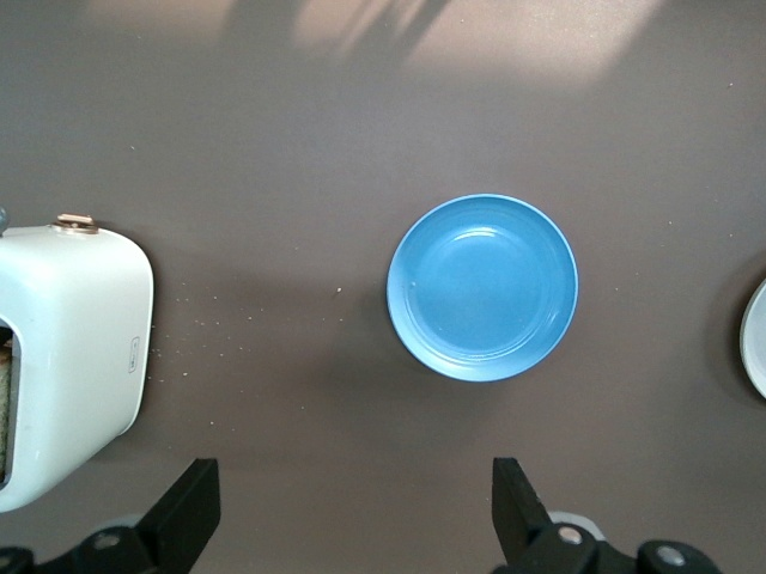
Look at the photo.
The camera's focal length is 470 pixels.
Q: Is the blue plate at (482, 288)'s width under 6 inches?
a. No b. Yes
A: a.
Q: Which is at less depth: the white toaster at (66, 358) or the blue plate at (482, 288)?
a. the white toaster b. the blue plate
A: a.
